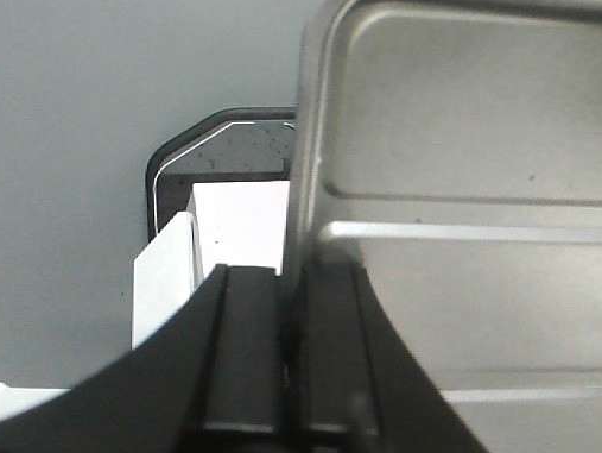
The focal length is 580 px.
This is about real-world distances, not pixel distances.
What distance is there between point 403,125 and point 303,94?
0.022 meters

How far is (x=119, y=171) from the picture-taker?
98.4 centimetres

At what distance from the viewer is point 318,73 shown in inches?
4.63

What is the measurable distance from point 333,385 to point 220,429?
17mm

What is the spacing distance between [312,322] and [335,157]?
0.040 m

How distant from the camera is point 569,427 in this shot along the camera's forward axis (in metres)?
0.181

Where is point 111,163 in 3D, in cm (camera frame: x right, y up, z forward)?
(-32.1, 10.6, 97.7)

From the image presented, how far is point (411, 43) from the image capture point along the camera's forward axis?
0.119 m

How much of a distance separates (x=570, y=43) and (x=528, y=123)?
1.9cm

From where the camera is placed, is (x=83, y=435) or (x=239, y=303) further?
(x=239, y=303)

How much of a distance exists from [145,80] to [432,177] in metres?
0.888

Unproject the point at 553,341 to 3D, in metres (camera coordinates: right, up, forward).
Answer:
(0.066, -0.030, 0.162)

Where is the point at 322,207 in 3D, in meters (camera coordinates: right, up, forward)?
(0.005, 0.004, 0.125)

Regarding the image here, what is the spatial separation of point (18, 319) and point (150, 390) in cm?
114.5

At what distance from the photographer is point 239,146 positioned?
2.970ft

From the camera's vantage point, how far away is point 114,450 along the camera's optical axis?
66 millimetres

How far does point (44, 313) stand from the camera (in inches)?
41.89

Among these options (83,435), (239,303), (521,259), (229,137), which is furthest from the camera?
(229,137)

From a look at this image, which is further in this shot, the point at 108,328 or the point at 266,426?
the point at 108,328

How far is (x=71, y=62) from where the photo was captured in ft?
3.035

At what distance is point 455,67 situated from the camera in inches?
4.82

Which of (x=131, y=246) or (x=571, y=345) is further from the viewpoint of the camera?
(x=131, y=246)

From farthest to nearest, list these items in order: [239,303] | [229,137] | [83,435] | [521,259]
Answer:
[229,137] → [521,259] → [239,303] → [83,435]
